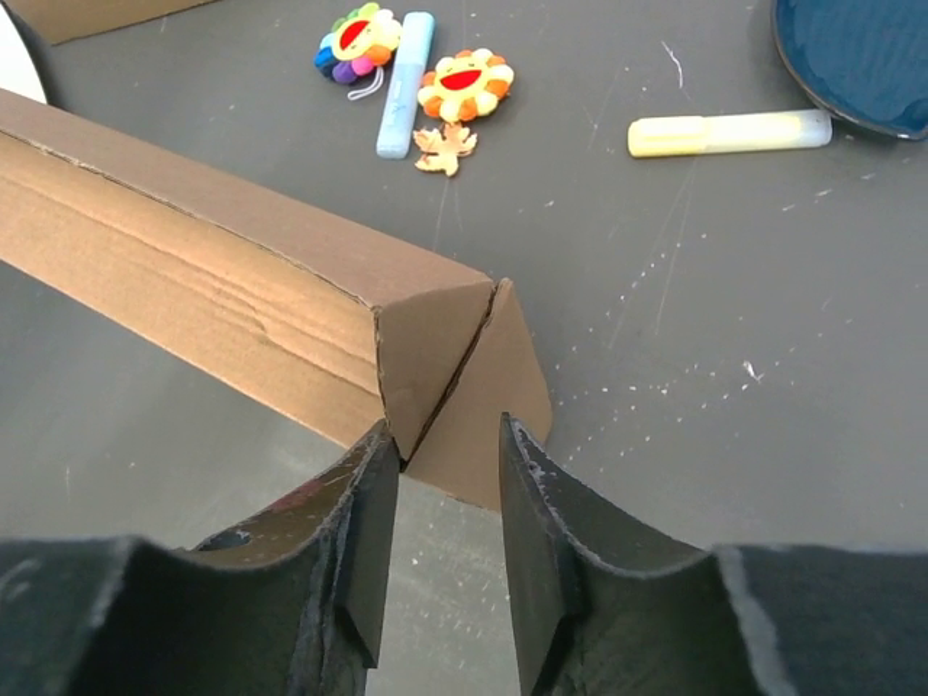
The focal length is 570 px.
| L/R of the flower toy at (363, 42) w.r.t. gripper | Left |
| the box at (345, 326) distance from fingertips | 4.6 centimetres |
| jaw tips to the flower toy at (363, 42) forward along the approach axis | 36.9 centimetres |
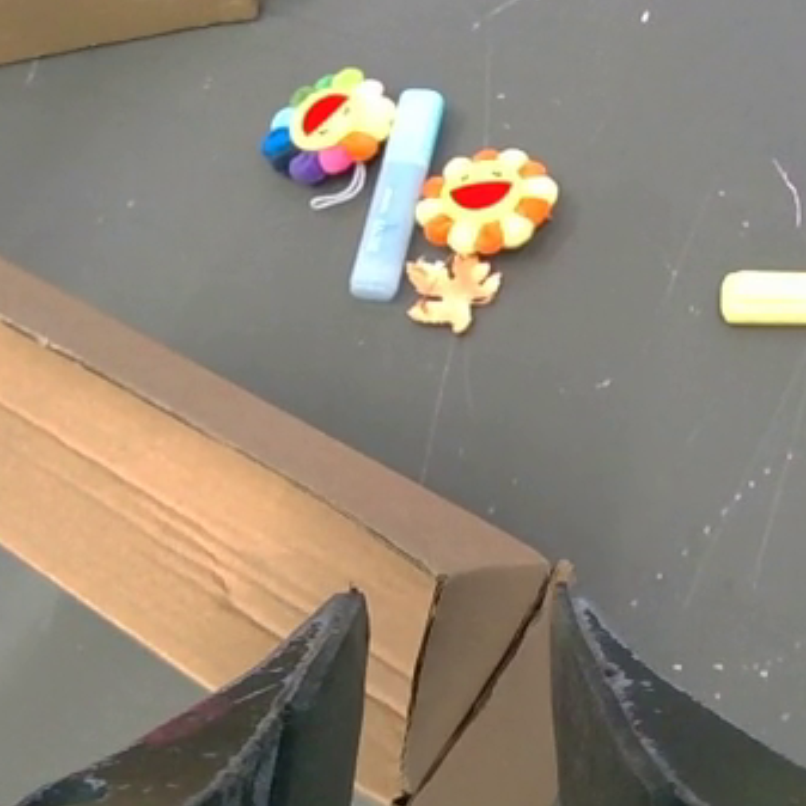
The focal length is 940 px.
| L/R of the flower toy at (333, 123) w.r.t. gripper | Left |
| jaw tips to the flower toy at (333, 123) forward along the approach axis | 36.6 centimetres |
